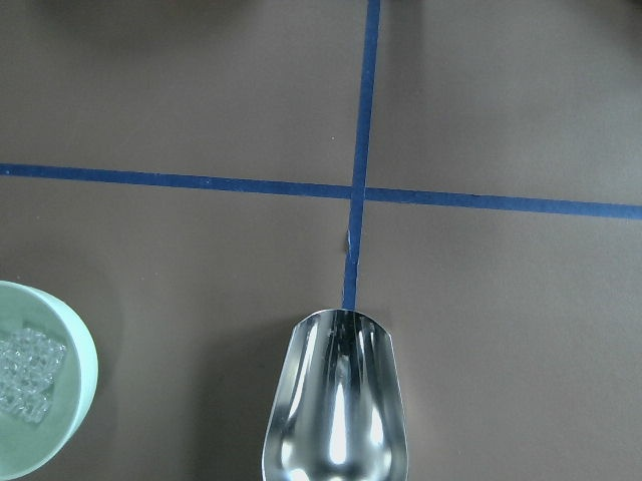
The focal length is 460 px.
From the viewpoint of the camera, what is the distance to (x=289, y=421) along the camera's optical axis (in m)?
0.325

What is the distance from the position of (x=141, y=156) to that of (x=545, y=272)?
32.5 centimetres

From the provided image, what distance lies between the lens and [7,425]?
14.15 inches

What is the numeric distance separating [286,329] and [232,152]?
0.145 meters

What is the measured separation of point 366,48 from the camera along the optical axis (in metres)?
0.362

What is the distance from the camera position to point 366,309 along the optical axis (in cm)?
35.3

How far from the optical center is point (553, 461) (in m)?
0.337

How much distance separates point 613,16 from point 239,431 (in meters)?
0.425

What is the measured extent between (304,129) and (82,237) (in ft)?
0.653

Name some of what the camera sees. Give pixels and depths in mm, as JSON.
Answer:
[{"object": "empty metal scoop", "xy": [337, 401], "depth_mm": 327}]

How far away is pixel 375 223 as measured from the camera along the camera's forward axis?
356 millimetres

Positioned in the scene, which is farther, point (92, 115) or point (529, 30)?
point (92, 115)

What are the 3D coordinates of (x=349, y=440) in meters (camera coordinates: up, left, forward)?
(-0.141, -0.019, 0.323)

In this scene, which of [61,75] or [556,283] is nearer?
[556,283]

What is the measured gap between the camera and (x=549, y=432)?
338mm

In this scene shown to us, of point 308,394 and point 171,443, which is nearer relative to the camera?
point 308,394

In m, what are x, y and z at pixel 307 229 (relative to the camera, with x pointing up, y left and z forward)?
(0.007, 0.011, 0.360)

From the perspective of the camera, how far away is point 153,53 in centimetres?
37.7
